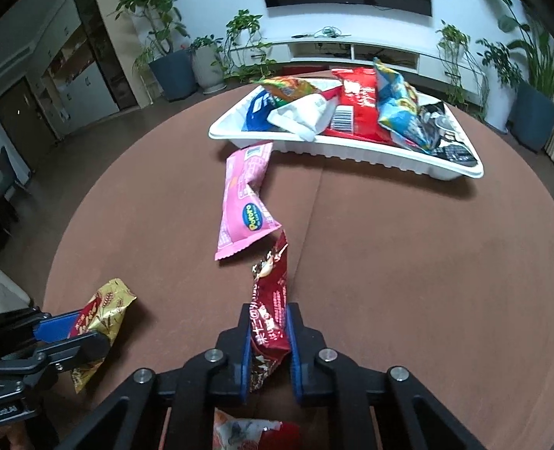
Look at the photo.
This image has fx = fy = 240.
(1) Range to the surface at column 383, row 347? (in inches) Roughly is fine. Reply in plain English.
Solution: Along the camera's viewing axis, the surface at column 383, row 347 is 5 in out.
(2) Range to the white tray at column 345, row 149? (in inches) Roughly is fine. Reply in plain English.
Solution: Along the camera's viewing axis, the white tray at column 345, row 149 is 8 in out.
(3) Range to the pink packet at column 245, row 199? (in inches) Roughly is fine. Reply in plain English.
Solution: Along the camera's viewing axis, the pink packet at column 245, row 199 is 7 in out.
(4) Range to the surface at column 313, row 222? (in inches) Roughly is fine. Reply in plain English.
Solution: Along the camera's viewing axis, the surface at column 313, row 222 is 7 in out.
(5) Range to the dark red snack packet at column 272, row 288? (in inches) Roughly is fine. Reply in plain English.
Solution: Along the camera's viewing axis, the dark red snack packet at column 272, row 288 is 4 in out.
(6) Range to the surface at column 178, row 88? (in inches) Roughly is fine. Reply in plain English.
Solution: Along the camera's viewing axis, the surface at column 178, row 88 is 77 in out.
